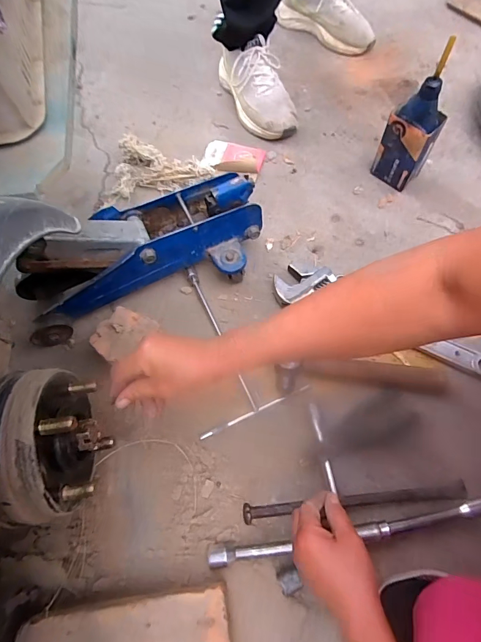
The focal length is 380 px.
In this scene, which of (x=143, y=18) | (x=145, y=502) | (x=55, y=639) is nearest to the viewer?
(x=55, y=639)

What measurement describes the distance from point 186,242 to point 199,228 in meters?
0.031

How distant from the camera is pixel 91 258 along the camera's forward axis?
55.3 cm

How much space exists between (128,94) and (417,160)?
0.646m

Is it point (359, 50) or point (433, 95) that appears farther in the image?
point (359, 50)

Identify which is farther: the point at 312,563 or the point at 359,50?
the point at 359,50

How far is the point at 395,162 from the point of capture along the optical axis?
0.686 meters

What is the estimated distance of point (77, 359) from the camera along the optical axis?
62.0 cm

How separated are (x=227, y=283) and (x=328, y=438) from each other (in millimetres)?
299

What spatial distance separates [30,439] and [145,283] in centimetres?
36.3

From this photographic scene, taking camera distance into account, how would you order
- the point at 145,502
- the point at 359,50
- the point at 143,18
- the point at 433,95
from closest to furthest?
the point at 145,502
the point at 433,95
the point at 359,50
the point at 143,18

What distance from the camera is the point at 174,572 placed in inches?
19.03

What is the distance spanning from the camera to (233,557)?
0.476m

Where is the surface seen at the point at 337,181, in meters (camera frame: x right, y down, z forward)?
(0.191, -0.274, 0.750)

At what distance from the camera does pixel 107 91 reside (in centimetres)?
88.3

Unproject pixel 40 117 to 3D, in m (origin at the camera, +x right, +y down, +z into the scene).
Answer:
(-0.210, -0.213, 0.400)

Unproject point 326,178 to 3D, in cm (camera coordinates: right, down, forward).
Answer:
(17.0, -28.2, 75.4)

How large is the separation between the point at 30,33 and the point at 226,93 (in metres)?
0.497

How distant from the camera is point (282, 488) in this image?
20.72 inches

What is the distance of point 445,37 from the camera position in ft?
2.977

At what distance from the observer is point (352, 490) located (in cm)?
52.4

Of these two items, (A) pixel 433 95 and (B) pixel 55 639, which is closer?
(B) pixel 55 639

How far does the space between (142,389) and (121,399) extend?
2.4 centimetres
